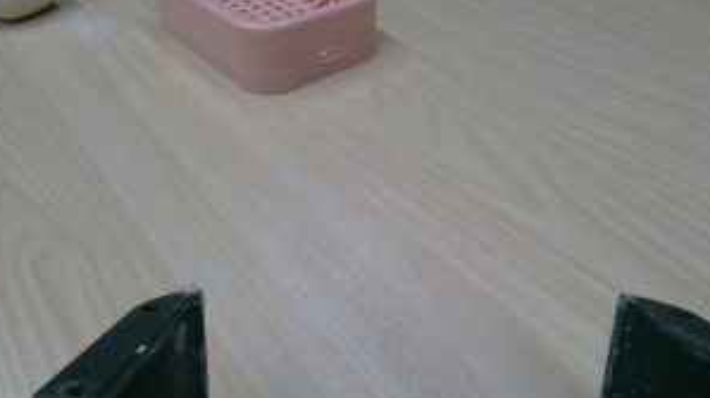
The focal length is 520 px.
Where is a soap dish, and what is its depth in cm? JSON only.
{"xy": [270, 34], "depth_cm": 24.0}
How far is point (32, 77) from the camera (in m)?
0.268
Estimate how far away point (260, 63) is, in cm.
24.7
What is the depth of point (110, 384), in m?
0.065
